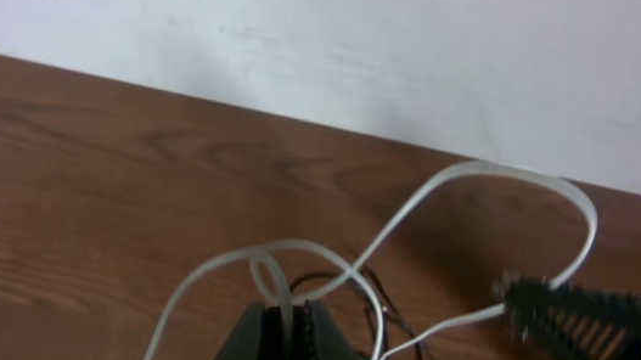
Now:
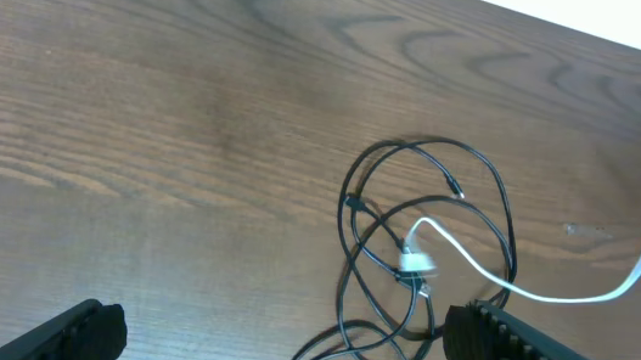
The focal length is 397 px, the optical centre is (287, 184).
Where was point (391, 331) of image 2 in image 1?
out of view
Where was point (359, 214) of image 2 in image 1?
hidden
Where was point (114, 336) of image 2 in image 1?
on the gripper
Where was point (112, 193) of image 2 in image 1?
[82, 310]
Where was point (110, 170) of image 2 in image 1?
[82, 289]
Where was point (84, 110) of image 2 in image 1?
[67, 239]
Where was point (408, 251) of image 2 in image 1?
hidden
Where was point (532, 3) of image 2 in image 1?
[440, 144]
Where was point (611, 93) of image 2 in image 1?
[523, 210]
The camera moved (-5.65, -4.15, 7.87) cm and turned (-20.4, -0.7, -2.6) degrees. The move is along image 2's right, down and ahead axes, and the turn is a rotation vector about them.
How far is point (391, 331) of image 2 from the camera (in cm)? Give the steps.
In image 1: out of view, so can't triangulate
Depth ≈ 43.9 cm
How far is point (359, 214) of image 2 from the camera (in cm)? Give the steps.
In image 1: hidden, so can't triangulate
Depth ≈ 45.3 cm
